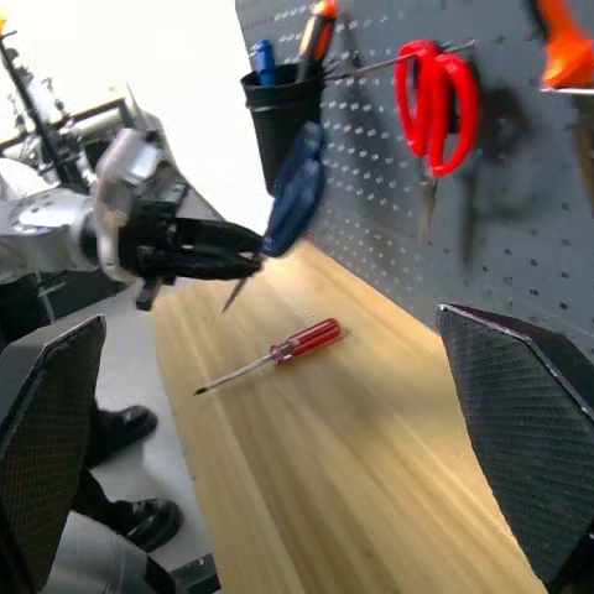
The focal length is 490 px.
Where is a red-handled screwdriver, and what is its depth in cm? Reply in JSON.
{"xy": [324, 333], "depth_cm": 54.9}
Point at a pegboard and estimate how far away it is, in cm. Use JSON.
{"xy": [516, 246], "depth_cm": 34.7}
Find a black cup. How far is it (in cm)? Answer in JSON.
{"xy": [280, 108], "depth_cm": 43.8}
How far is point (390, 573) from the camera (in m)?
0.310
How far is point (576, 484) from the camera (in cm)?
6.4
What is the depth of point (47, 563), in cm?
7.3
